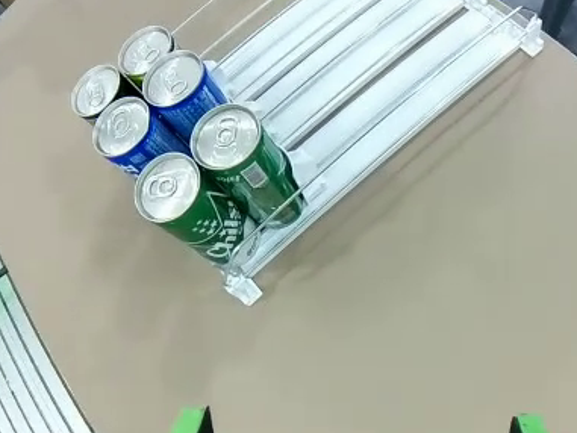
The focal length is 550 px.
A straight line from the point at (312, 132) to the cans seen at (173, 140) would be 13.8 cm long.
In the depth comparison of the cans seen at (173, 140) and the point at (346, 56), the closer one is the cans seen at (173, 140).
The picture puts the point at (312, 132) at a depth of 51.3 cm.
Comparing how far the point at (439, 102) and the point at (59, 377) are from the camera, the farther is the point at (59, 377).
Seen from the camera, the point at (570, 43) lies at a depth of 134.8 cm.
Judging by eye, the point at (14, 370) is 69.3 cm from the camera.
